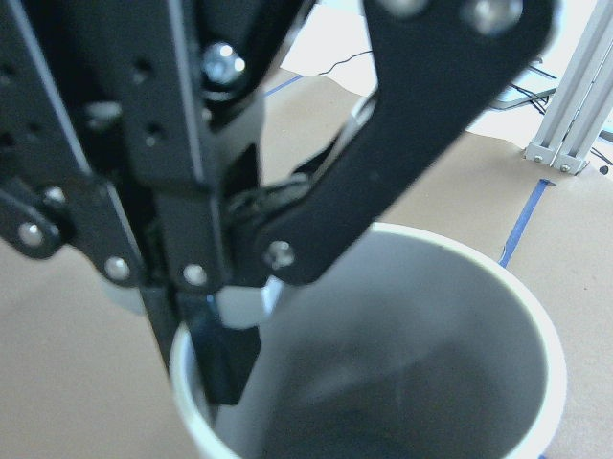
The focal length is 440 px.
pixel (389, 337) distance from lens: 16 centimeters.
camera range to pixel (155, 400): 30 centimeters.
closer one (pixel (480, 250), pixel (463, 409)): Pixel (463, 409).
